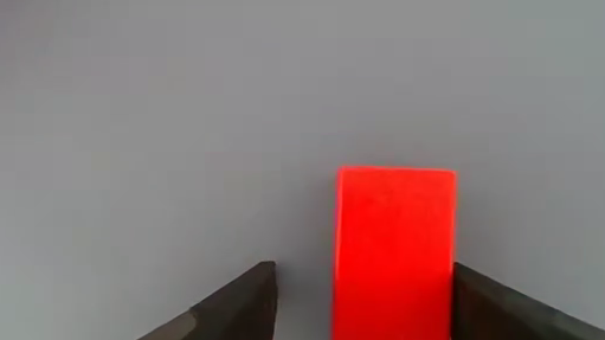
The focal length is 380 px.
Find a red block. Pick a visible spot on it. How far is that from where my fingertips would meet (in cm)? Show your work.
Where the fingertips would meet: at (356, 284), depth ~ 11.0 cm
Red block: at (396, 201), depth ~ 9.3 cm
Forward = object depth - fingertip depth = 9.3 - 11.0 = -1.7 cm
Right of the fingertips ~ 0.8 cm
Down from the fingertips ~ -2.3 cm
Straight-line distance = sqrt(forward**2 + right**2 + down**2) = sqrt((-1.7)**2 + 0.8**2 + (-2.3)**2) = 3.0 cm
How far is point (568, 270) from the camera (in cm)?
10.9
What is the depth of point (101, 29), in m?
0.109
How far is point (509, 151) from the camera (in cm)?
11.0
